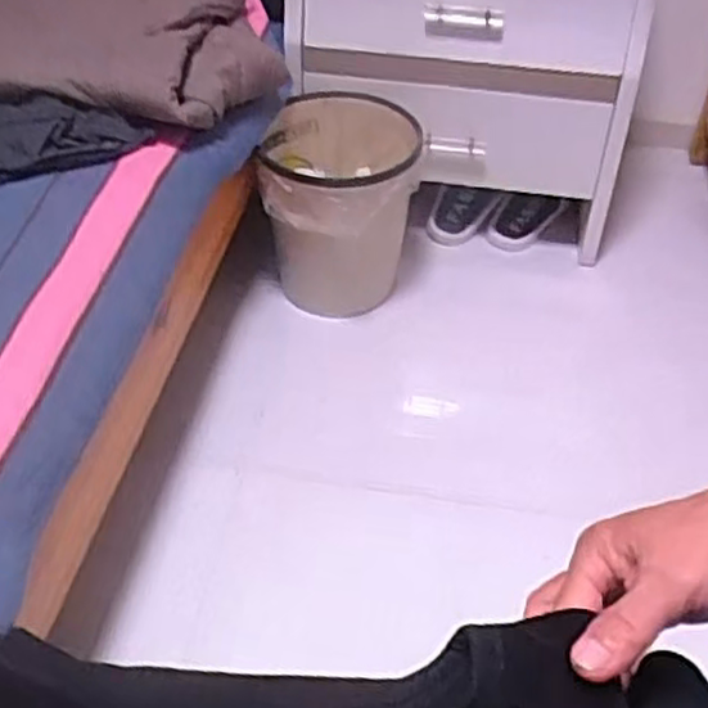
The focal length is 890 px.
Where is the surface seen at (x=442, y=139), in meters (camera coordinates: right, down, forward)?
(0.130, -0.314, 1.292)

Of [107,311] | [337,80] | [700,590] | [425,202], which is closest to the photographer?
[700,590]

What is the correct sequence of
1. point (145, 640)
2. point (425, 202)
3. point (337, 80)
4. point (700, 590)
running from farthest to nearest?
point (425, 202) → point (337, 80) → point (145, 640) → point (700, 590)

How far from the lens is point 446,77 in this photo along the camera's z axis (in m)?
1.226

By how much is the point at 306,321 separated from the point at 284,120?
0.294 metres

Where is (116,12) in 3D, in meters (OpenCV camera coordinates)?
(-0.263, -0.378, 0.979)

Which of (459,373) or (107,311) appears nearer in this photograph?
(107,311)

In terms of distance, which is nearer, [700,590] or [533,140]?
[700,590]

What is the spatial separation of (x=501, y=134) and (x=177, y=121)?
1.647ft

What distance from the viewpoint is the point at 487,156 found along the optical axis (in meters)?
1.322

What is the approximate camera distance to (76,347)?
0.809 metres

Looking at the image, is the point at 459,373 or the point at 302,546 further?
the point at 459,373

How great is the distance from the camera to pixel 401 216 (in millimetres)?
1182

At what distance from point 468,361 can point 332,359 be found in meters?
0.241

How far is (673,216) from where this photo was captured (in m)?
1.550

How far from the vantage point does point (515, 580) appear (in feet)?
3.678

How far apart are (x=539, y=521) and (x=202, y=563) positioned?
417 mm

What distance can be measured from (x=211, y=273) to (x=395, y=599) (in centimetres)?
47.1

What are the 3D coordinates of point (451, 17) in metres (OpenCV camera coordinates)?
(0.131, -0.452, 1.178)

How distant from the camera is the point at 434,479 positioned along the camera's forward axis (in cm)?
151.8

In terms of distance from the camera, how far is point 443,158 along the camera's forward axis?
1320mm

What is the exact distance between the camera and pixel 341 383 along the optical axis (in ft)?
4.519

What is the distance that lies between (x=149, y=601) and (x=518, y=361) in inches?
27.94
